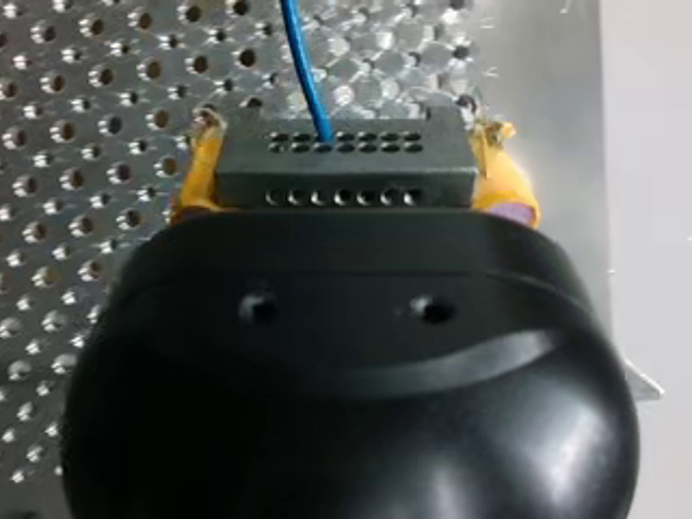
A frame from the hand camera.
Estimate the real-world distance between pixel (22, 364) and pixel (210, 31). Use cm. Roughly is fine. 17
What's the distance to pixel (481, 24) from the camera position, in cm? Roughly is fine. 29
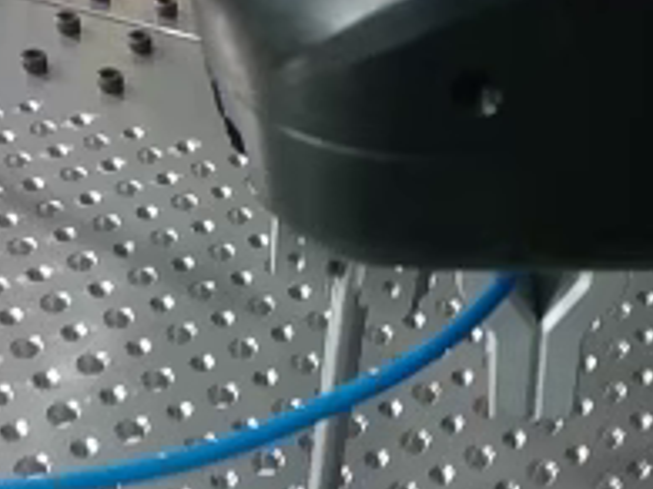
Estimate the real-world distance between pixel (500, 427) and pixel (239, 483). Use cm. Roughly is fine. 8
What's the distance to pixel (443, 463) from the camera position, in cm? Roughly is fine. 30
